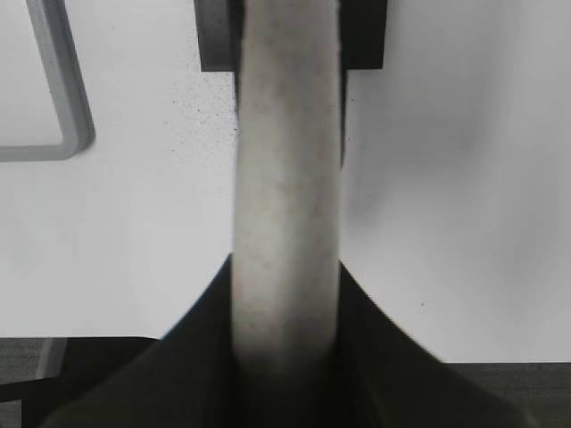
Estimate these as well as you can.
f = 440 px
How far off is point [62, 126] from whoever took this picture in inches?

About 8 in.

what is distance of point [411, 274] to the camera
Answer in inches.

Roughly 10 in.

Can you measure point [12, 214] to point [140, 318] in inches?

Looks like 4 in.

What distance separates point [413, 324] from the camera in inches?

It's about 10 in away.

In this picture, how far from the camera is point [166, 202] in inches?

About 9 in.

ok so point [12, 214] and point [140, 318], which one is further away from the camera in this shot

Point [140, 318] is further.

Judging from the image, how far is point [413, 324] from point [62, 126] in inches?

Looks like 9 in.

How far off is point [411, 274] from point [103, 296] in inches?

Best guess: 7 in.

